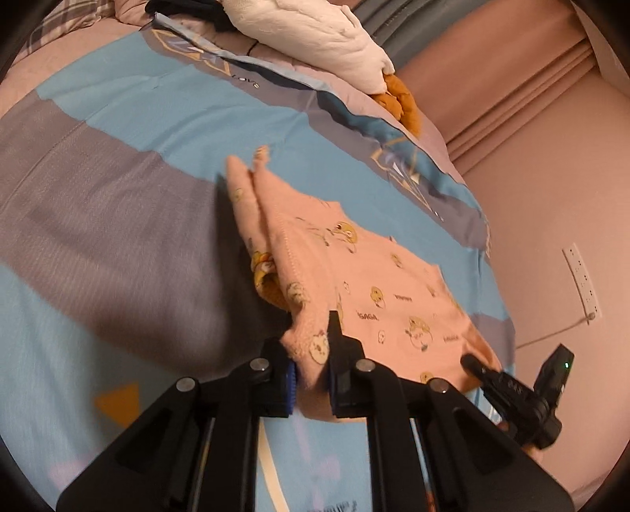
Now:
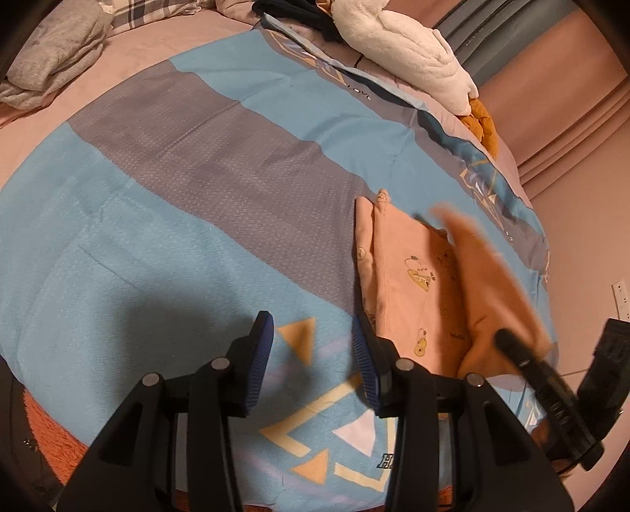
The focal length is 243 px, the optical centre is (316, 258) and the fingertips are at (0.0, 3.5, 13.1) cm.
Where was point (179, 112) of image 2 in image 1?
[25, 151]
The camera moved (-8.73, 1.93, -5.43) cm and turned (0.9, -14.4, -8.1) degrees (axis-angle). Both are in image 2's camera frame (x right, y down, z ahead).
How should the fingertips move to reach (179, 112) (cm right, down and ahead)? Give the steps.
In image 1: (25, 151)
Lens distortion: too large to triangulate
Estimated depth: about 19.4 cm
Right of the camera: about -14.7 cm
Down from the camera: about -15.7 cm
Offset = (right, down, depth) - fingertips = (-14.7, -15.7, 19.4) - (0.0, 3.5, 13.1) = (-14.7, -19.2, 6.3) cm
If I closed now, would that point be between the fingertips? no
